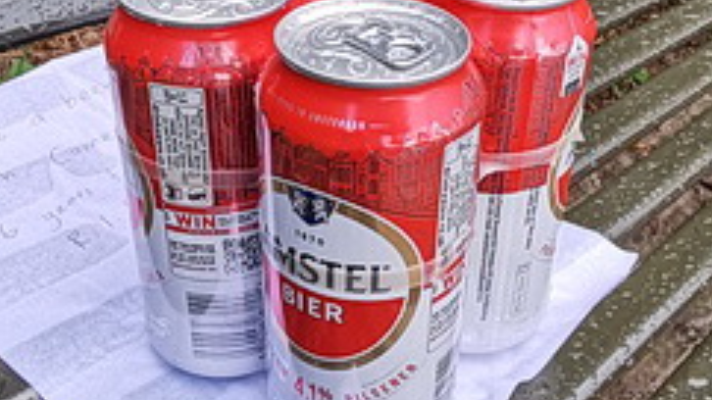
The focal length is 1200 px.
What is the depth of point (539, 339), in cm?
47.4
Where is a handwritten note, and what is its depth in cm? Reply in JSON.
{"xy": [92, 357], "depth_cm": 45.1}
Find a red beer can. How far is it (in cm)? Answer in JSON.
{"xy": [369, 227], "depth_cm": 35.3}
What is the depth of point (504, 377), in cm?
45.5
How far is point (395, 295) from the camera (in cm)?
36.7
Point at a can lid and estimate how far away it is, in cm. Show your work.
Location: (372, 42)
Endpoints: (275, 36), (469, 45)
Apparent size = √((469 − 275)² + (45 − 36)²) = 194 px
Real size ≈ 5.9 cm
Depth = focal length × real size / apparent size = 1200 × 5.9 / 194 = 36.5 cm
